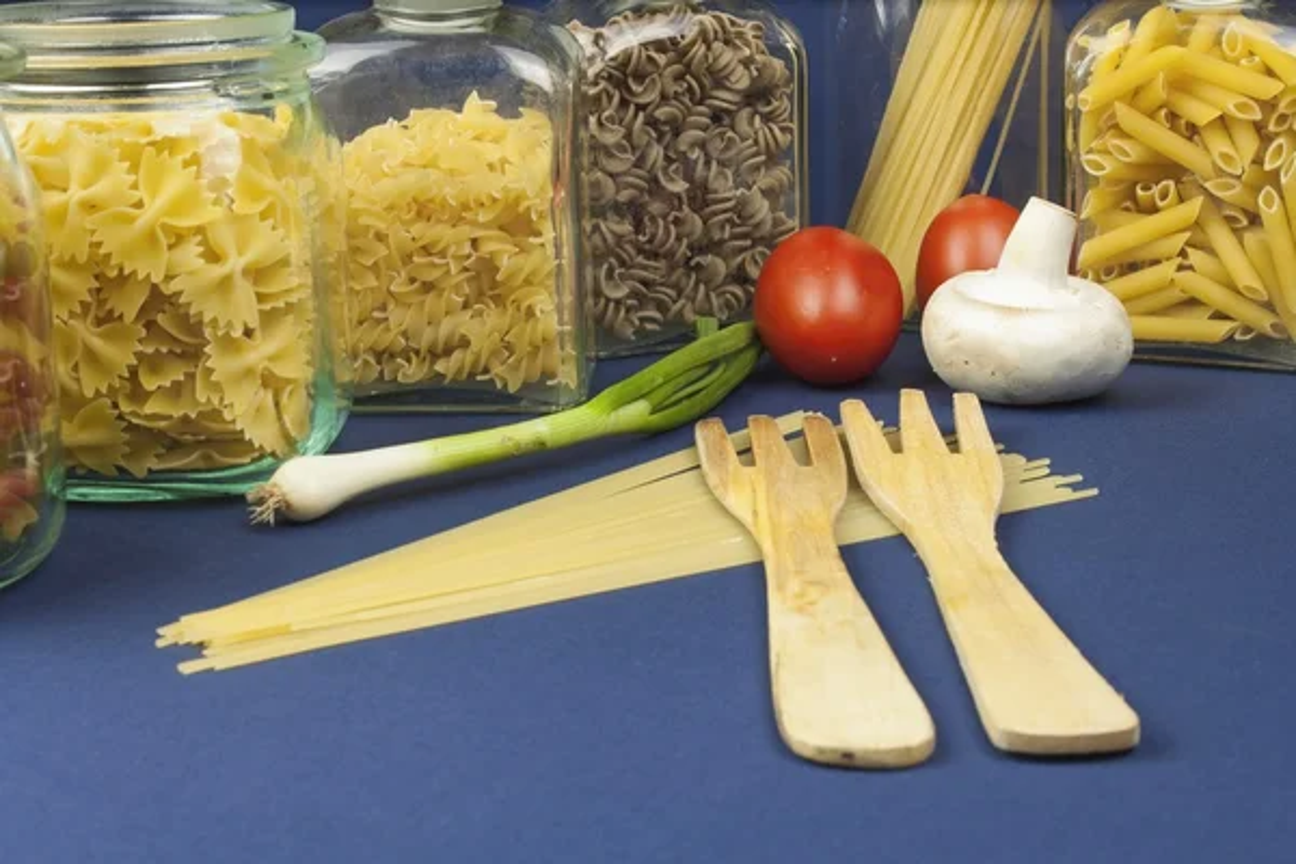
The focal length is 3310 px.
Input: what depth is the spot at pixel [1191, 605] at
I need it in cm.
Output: 92.3 cm.
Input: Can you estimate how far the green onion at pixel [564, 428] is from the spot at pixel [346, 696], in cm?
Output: 19.9 cm.
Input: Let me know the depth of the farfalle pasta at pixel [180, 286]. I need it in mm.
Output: 981 mm.
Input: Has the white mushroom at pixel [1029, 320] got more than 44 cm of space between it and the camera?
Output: Yes.
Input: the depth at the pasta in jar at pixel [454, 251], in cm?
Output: 108.0 cm.
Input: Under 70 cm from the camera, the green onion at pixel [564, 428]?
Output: No.
